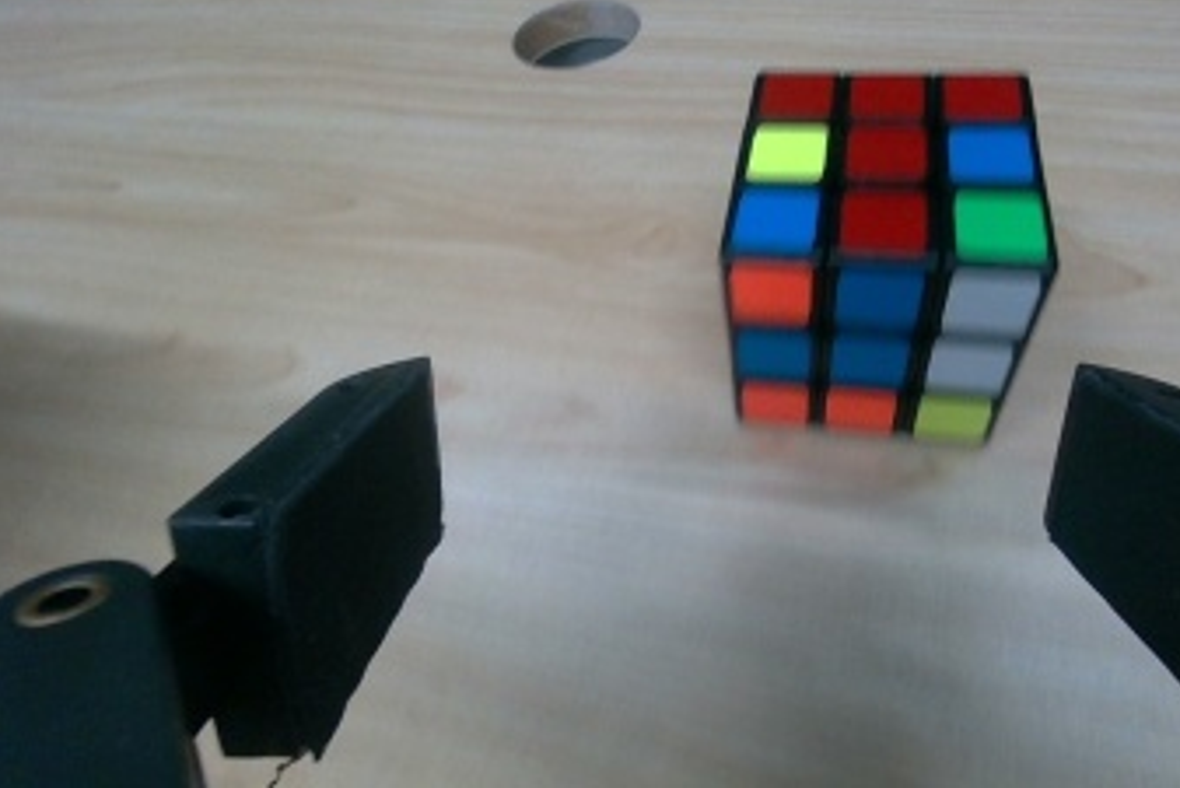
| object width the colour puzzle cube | 6 cm |
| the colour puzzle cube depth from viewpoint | 13 cm |
